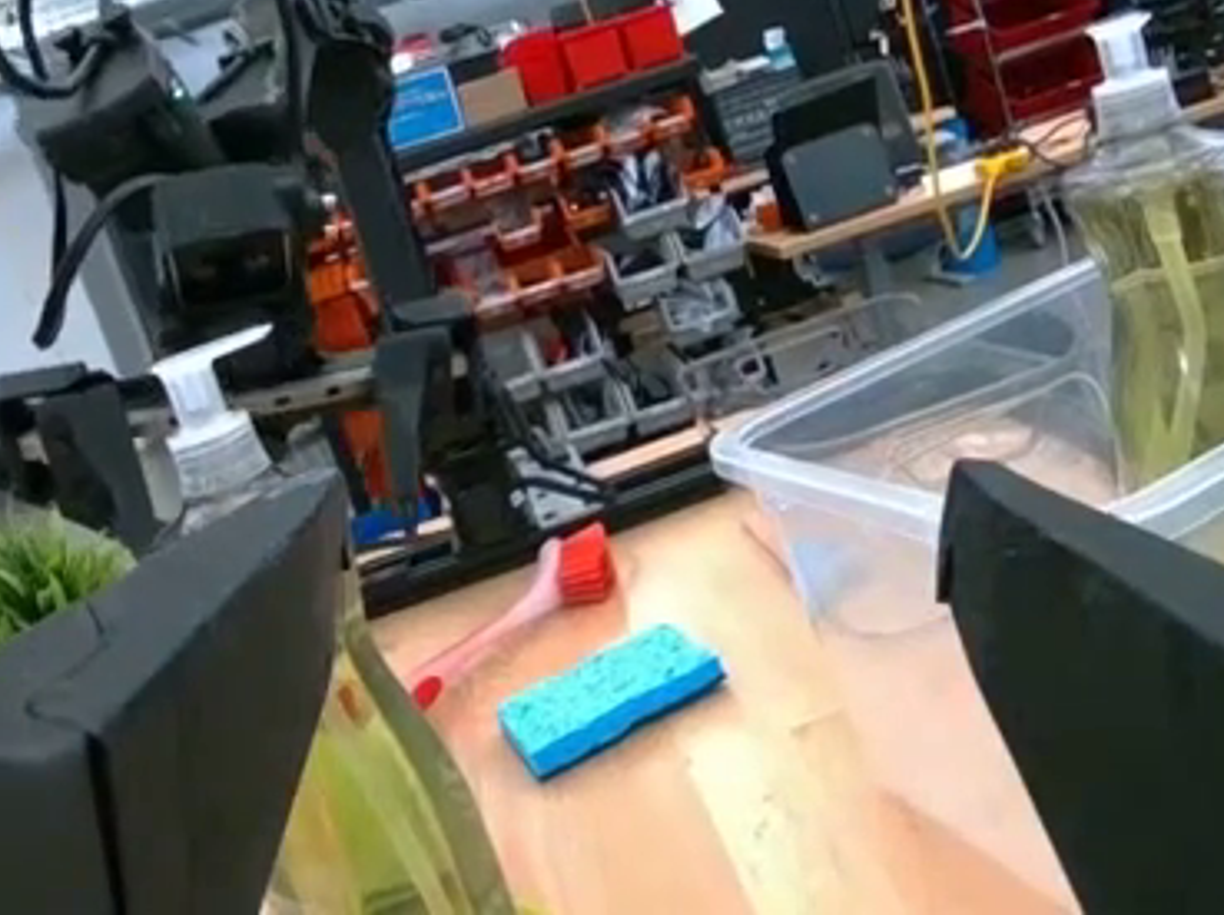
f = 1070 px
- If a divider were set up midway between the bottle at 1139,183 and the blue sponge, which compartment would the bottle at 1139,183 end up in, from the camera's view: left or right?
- Right
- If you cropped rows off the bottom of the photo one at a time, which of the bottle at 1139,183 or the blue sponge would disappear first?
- The blue sponge
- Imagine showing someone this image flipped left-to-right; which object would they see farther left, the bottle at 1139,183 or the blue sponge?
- The bottle
